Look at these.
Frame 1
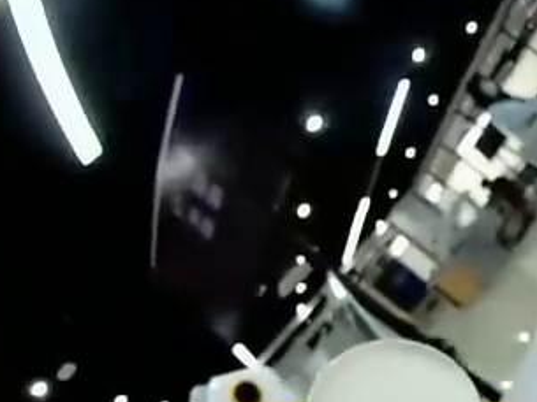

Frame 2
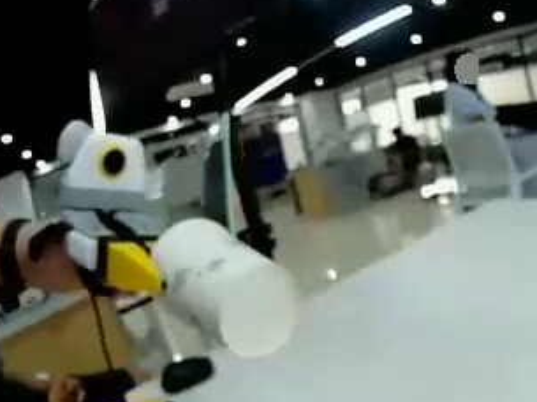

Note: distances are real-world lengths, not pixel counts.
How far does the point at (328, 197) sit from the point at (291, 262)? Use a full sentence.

A string stretched from the point at (291, 262) to the point at (328, 197) would measure 5.3 ft.

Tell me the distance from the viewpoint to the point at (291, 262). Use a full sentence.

The point at (291, 262) lies at roughly 13.0 ft from the camera.

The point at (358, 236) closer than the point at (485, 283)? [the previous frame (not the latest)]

No

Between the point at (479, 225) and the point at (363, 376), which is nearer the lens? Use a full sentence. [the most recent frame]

Weighing the point at (363, 376) against the point at (479, 225) for camera distance, the nearer is the point at (363, 376).

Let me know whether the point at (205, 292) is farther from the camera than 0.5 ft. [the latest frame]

Yes

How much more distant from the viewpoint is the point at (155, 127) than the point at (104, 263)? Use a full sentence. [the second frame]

The additional distance from the camera to the point at (155, 127), beyond the point at (104, 263), is 18.9 ft.

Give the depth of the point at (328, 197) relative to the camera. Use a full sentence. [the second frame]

Relative to the camera, the point at (328, 197) sits at a depth of 17.2 ft.

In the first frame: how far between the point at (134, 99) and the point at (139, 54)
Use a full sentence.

As the crow flies, the point at (134, 99) to the point at (139, 54) is 1.0 ft.

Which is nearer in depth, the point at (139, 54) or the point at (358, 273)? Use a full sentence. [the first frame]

In the depth comparison of the point at (139, 54) and the point at (358, 273), the closer one is the point at (139, 54).

